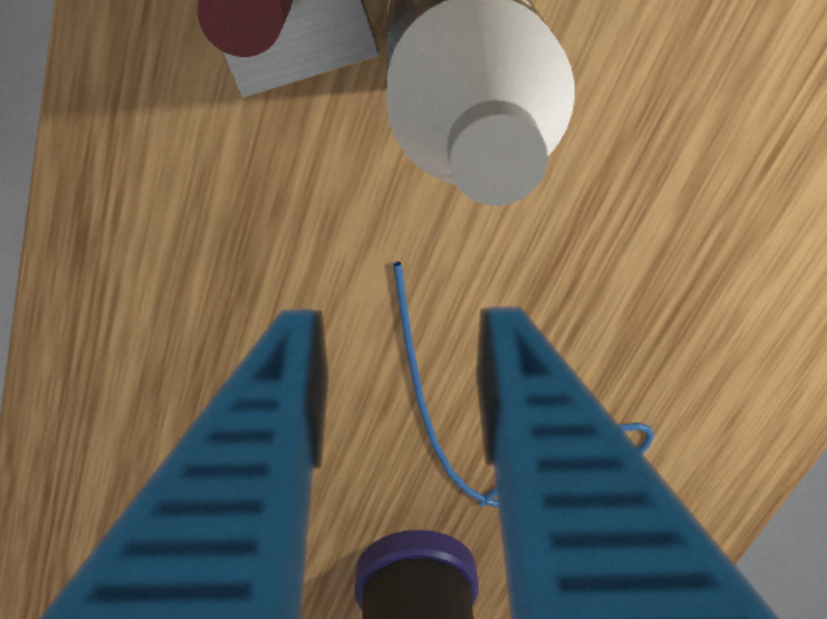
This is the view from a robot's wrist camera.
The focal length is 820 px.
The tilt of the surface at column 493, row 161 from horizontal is 0 deg.
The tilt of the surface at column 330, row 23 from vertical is 90 deg.
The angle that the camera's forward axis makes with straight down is 33 deg.
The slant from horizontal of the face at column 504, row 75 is 60 deg.
